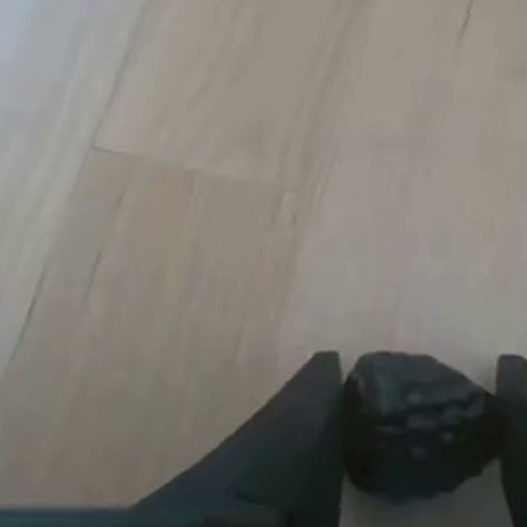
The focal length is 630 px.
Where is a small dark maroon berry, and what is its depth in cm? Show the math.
Location: (416, 421)
Edge pixels: (421, 356), (421, 497)
Span in the image = 497 - 356 = 141 px
Real span ≈ 2.3 cm
Distance from the camera = focal length · real span / span in the image = 630 · 2.3 / 141 = 10.3 cm
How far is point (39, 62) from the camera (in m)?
0.14
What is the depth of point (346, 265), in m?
0.13
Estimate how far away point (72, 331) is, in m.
0.12
